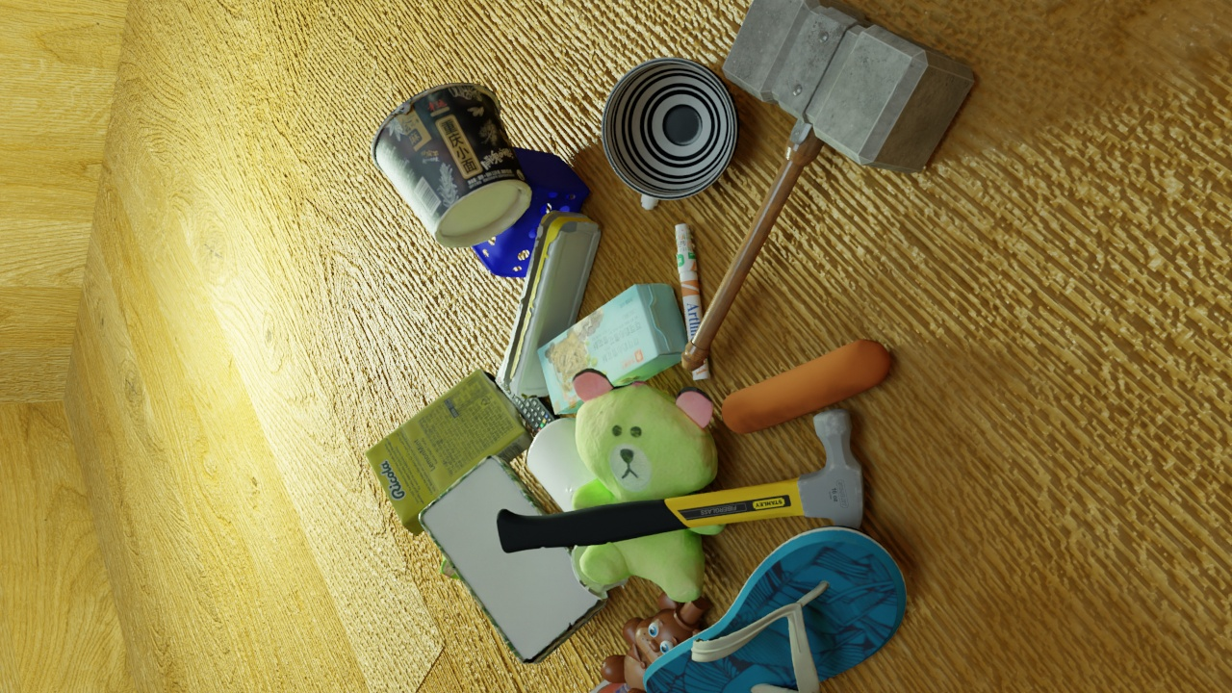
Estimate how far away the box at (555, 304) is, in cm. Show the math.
Endpoints: (575, 213), (521, 397)
Actual span: about 20.5 cm
Span in the image = sqrt((575 - 521)^2 + (397 - 213)^2) = 192 px
Focal length: about 880 px
Distance = focal length * actual span / span in the image = 880 * 20.5 / 192 = 94.0 cm
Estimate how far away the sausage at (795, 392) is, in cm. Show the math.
Endpoints: (724, 423), (890, 353)
Actual span: about 14.6 cm
Span in the image = sqrt((890 - 724)^2 + (423 - 353)^2) = 180 px
Distance = focal length * actual span / span in the image = 880 * 14.6 / 180 = 71.4 cm
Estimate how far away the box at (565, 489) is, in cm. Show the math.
Endpoints: (544, 426), (617, 587)
Actual span: about 18.0 cm
Span in the image = sqrt((617 - 544)^2 + (587 - 426)^2) = 177 px
Distance = focal length * actual span / span in the image = 880 * 18.0 / 177 = 89.5 cm
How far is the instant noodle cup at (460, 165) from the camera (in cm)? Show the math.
Endpoints: (421, 92), (478, 243)
Actual span: about 15.9 cm
Span in the image = sqrt((478 - 421)^2 + (243 - 92)^2) = 161 px
Distance = focal length * actual span / span in the image = 880 * 15.9 / 161 = 86.9 cm
